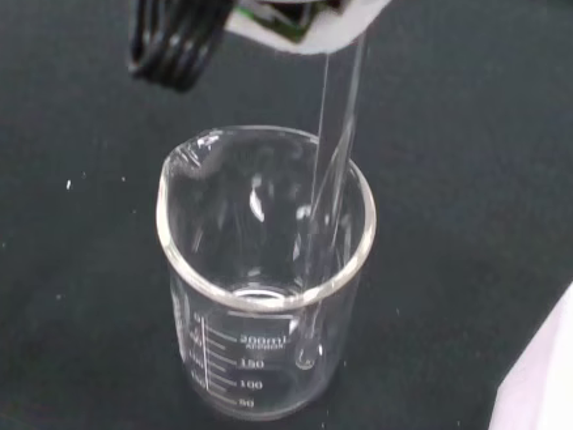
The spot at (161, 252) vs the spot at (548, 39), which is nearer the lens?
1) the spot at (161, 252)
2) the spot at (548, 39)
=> 1
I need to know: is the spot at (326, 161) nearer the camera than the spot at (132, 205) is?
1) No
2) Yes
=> 2
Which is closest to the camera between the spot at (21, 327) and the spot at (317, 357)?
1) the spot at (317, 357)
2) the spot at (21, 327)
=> 1
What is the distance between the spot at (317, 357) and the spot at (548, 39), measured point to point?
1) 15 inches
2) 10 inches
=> 2
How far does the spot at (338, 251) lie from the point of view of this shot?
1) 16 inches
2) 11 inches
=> 2
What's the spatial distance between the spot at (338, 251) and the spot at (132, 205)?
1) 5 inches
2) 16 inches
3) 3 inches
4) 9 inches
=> 1
